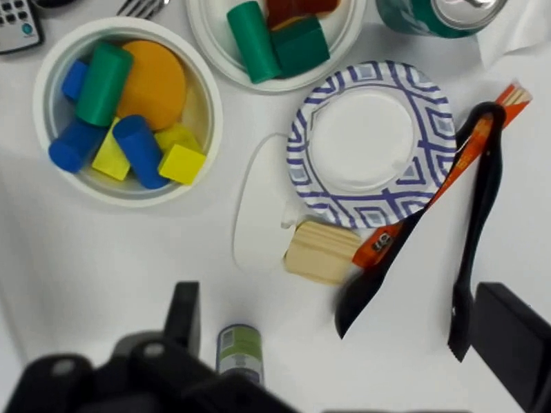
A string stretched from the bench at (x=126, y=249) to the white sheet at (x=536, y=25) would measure 0.43 m.
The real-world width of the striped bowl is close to 0.15 m.
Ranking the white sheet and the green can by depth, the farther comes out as the white sheet.
